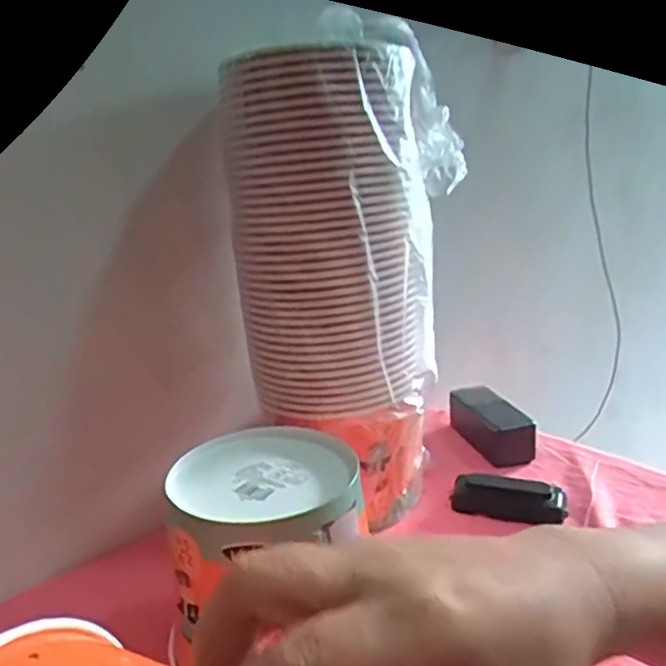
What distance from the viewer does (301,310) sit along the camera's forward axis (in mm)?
534

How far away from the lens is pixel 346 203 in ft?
1.661

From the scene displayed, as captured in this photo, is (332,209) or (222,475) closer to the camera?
(222,475)

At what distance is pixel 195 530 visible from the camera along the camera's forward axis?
0.377m

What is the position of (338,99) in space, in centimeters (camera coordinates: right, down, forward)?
(0.4, -18.0, 49.0)

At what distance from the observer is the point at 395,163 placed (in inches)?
19.93

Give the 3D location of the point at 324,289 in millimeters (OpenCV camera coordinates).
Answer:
(-7, -36, 529)

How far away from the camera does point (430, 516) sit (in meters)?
0.631

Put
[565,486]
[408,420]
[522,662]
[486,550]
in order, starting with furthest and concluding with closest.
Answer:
[565,486] → [408,420] → [486,550] → [522,662]

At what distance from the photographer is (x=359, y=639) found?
15.7 cm

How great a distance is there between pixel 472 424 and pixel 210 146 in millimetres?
434

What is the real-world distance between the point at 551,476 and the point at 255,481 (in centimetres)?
40.0

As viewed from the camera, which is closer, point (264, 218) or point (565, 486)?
point (264, 218)

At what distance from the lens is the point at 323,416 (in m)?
0.553

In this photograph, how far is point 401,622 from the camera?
16.2 cm

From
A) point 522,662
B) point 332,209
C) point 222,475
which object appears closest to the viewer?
point 522,662

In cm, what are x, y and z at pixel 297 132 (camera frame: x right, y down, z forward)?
(-2.9, -16.2, 51.2)

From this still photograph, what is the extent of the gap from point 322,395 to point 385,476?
0.354 feet

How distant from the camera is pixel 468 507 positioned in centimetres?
62.5

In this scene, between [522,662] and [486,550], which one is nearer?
[522,662]

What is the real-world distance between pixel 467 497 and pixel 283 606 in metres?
0.489

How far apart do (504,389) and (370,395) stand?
1.195 m

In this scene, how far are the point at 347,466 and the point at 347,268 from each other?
6.62 inches
